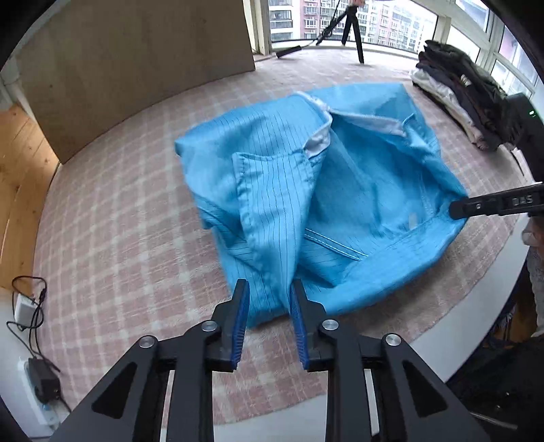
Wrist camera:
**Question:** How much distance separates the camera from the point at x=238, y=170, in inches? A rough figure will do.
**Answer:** 6 inches.

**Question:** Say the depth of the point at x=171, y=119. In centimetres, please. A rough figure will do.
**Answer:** 28 centimetres.

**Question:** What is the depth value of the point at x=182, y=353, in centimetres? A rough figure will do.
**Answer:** 6 centimetres.

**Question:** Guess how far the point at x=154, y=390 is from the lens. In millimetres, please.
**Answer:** 47 millimetres.

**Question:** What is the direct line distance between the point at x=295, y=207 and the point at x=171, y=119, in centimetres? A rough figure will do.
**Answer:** 28 centimetres.

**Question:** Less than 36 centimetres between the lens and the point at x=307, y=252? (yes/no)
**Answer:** Yes.

